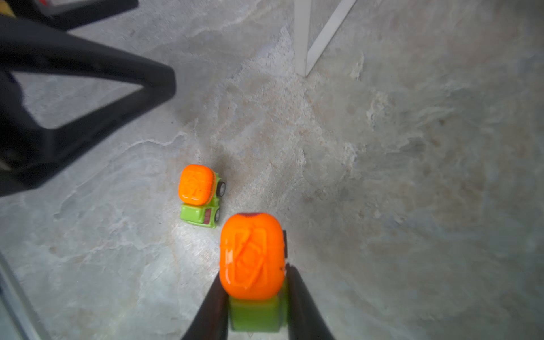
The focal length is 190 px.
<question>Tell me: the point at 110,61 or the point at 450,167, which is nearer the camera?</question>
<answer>The point at 110,61 is nearer.</answer>
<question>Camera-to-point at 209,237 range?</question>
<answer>Approximately 17.7 centimetres.</answer>
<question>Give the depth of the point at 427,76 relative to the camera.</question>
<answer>I'd say 16.4 centimetres.</answer>
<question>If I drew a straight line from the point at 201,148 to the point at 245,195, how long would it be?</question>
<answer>Somewhere around 6.3 centimetres.</answer>
